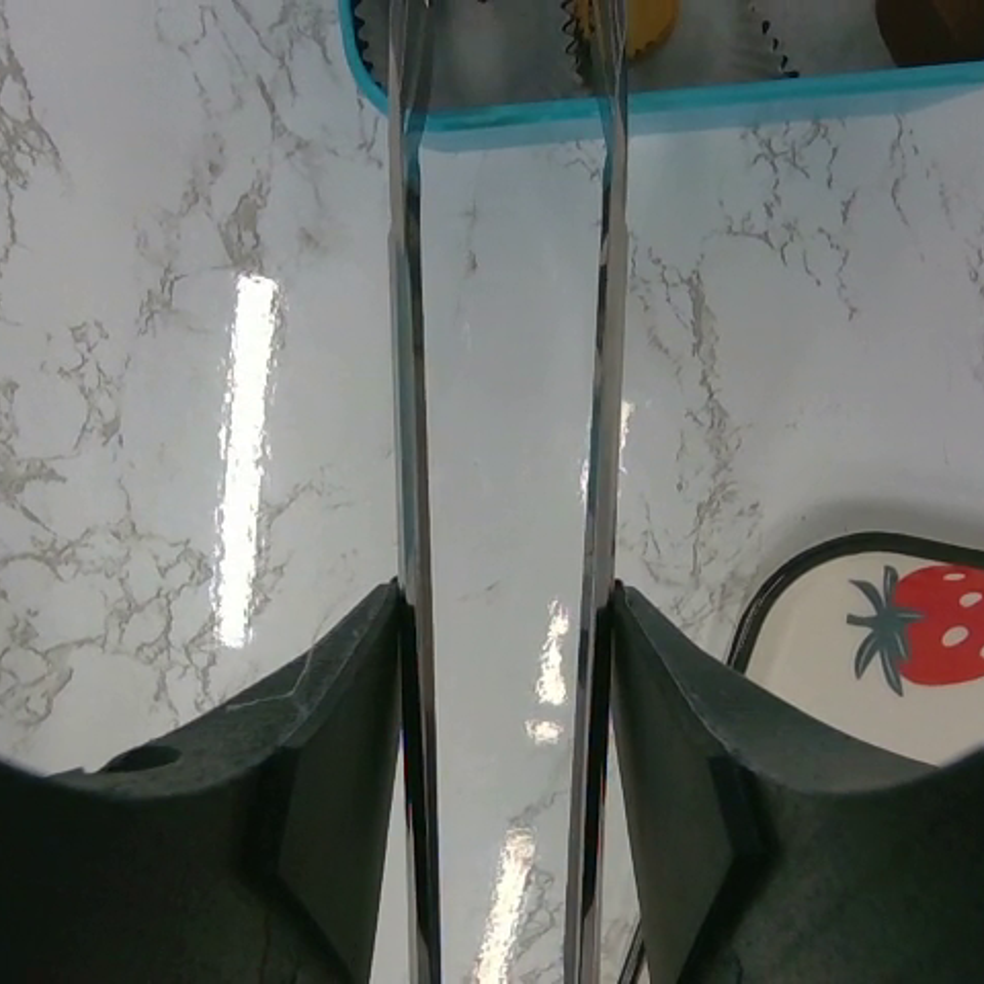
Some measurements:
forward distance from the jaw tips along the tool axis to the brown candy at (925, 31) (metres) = 0.162
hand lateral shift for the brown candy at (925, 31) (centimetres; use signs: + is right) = +11.8
